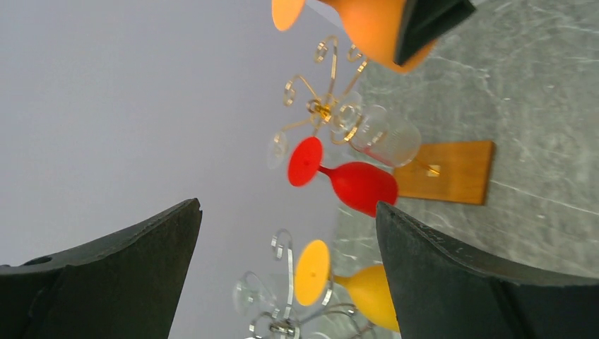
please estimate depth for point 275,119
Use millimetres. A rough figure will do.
approx. 788 millimeters

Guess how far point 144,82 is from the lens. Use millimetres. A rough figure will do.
approx. 622 millimeters

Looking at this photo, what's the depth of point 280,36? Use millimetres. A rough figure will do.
approx. 813 millimeters

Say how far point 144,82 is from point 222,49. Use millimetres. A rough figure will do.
approx. 197 millimeters

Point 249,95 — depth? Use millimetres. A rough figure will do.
approx. 751 millimeters

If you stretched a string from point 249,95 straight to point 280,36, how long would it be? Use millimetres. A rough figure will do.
approx. 199 millimeters

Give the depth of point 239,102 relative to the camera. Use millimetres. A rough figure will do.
approx. 734 millimeters

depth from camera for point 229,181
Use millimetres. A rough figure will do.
approx. 707 millimeters

